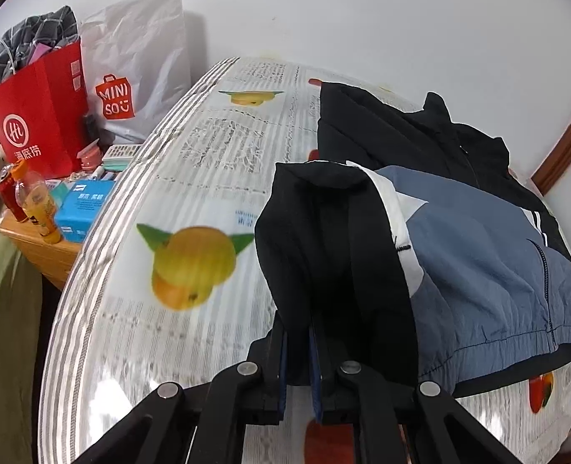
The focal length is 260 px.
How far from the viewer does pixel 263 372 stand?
73mm

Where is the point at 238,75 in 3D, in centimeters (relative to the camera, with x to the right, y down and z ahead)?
(-7.4, -24.4, 34.1)

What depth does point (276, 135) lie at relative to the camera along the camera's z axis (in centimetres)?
25.6

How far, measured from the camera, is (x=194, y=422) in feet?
0.190

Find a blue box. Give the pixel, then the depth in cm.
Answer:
(83,209), 28.0 cm

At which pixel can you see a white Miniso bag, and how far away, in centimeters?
(133,75), 32.7 centimeters

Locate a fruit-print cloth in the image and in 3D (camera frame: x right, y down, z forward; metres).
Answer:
(200,171), at (-0.072, -0.051, 0.204)

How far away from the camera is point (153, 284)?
0.139m

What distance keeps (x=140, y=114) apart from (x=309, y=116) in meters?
0.325

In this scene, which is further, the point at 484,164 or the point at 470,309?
the point at 484,164

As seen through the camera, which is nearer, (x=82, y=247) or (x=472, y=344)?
(x=472, y=344)

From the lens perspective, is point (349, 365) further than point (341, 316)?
No

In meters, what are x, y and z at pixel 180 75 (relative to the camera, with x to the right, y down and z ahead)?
(-0.203, -0.304, 0.397)

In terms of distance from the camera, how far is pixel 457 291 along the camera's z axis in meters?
0.139

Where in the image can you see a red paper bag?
(37,109)

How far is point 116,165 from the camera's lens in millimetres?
397

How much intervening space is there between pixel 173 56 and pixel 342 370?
1.695ft

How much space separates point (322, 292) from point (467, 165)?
0.337 m

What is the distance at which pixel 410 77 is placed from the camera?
1.374 ft

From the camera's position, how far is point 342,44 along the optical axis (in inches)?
15.37

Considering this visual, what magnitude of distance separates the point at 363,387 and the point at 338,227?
2.63 inches
